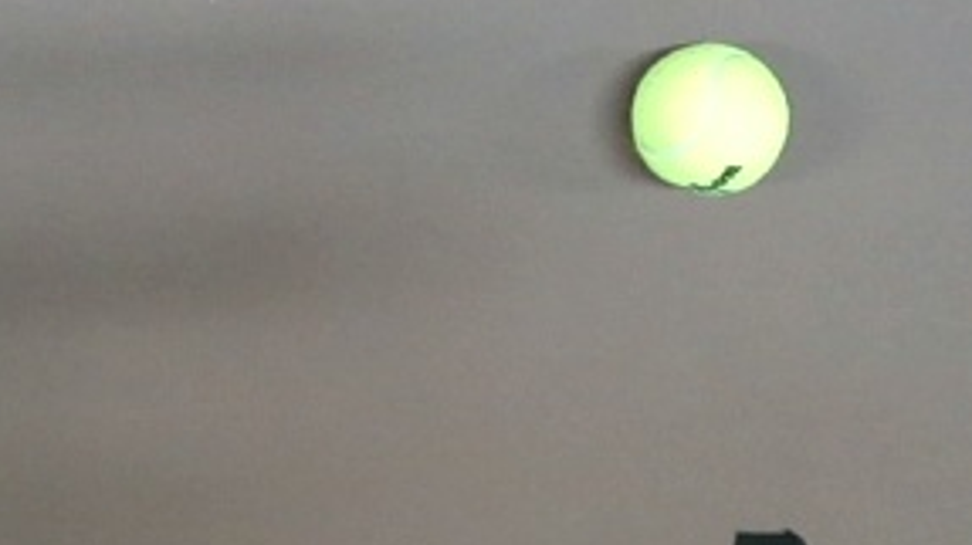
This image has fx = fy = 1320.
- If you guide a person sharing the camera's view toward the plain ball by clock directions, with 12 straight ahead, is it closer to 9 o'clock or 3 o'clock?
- 3 o'clock
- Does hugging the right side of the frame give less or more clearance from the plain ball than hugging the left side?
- Less
